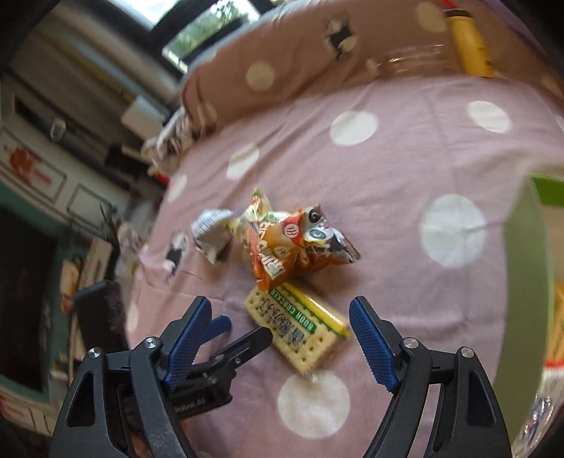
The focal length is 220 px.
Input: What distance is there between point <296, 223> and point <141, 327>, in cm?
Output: 35.8
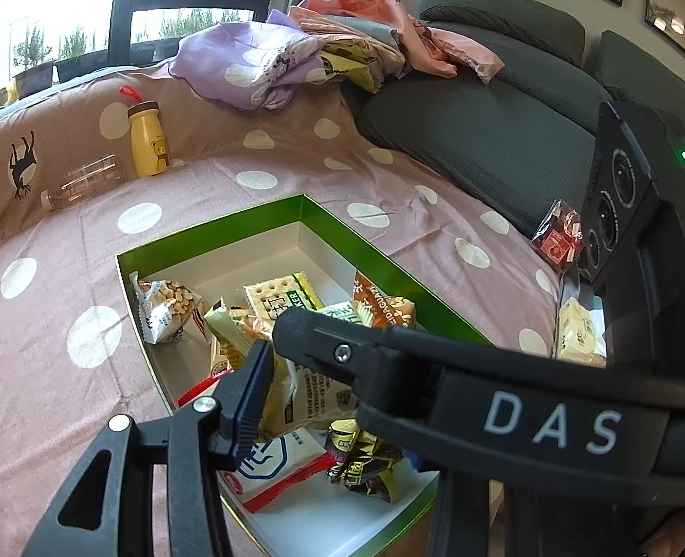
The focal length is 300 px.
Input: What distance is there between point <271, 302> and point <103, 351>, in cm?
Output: 16.9
